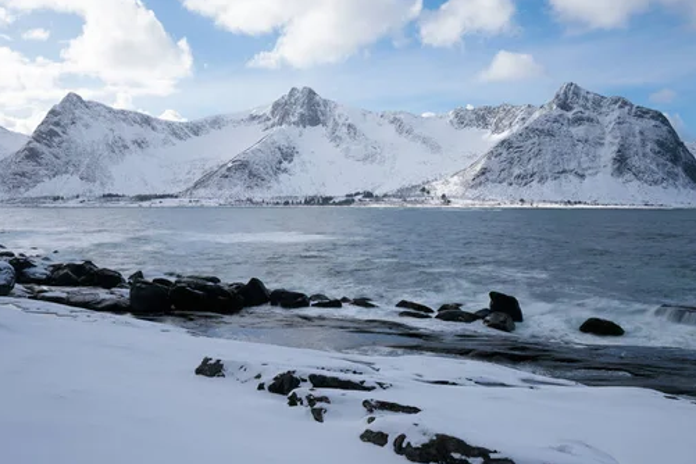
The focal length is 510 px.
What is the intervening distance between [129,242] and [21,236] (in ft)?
66.0

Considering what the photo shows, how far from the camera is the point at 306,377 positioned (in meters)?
9.07

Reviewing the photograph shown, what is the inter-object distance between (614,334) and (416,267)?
1988cm

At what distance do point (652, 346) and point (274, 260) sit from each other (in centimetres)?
3040

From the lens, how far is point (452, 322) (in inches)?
828

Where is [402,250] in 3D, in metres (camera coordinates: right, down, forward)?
(5.52, 1.92, 51.57)

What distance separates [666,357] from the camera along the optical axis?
1618 cm

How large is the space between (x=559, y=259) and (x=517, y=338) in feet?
93.1

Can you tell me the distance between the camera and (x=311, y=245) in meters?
57.0

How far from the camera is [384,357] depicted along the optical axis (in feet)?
44.2

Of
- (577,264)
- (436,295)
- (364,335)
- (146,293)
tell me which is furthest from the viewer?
(577,264)

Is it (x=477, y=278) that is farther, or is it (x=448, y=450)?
(x=477, y=278)

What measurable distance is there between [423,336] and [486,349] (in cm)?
260

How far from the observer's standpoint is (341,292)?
94.3 feet

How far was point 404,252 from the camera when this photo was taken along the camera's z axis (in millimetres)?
50162

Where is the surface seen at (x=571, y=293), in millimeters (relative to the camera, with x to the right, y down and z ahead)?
(12391, 3429, 27887)

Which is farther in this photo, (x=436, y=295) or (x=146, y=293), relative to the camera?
(x=436, y=295)

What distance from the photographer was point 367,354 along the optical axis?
1495 cm

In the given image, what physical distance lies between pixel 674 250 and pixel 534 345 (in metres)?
42.6

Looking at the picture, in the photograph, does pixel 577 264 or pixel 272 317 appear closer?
pixel 272 317

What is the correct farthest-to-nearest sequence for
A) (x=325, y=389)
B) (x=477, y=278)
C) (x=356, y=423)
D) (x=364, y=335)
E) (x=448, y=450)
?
(x=477, y=278), (x=364, y=335), (x=325, y=389), (x=356, y=423), (x=448, y=450)

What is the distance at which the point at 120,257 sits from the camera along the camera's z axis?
4501cm

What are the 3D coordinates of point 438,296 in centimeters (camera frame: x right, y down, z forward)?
(494, 354, 2770)
